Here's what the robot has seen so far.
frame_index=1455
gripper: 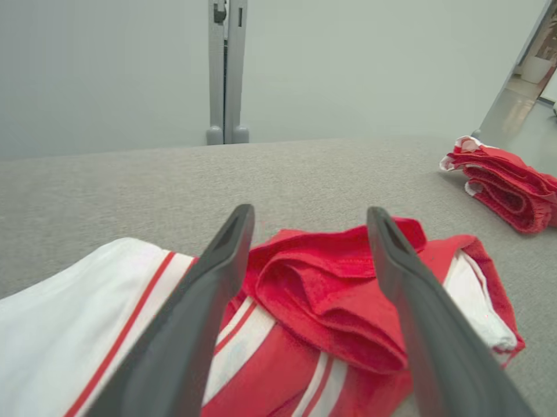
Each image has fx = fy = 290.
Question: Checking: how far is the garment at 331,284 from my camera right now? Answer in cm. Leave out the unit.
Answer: 16.0

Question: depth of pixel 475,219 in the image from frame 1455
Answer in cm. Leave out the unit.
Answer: 31.5

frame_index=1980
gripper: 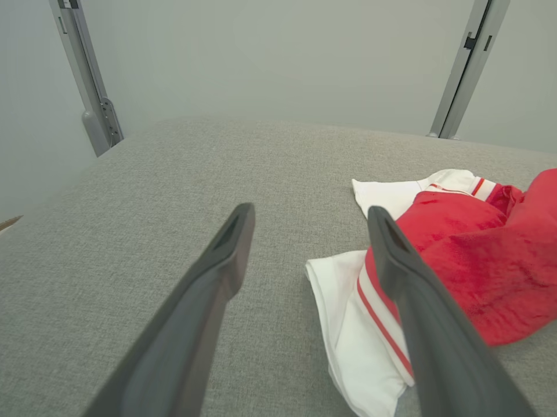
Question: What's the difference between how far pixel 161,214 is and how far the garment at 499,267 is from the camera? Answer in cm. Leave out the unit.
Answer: 12.3

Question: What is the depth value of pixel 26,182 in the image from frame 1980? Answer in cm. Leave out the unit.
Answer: 62.7

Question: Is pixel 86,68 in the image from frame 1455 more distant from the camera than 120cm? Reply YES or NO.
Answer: NO

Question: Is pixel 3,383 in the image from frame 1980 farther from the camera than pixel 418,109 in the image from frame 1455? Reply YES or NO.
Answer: NO

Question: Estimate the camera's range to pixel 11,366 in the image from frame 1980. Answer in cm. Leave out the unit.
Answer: 17.9

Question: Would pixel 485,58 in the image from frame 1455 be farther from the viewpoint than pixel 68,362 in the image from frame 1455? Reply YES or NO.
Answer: YES

